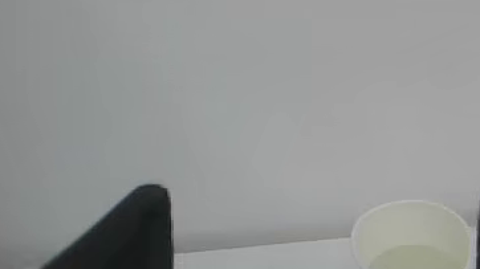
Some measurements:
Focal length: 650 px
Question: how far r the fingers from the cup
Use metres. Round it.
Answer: 0.38 m

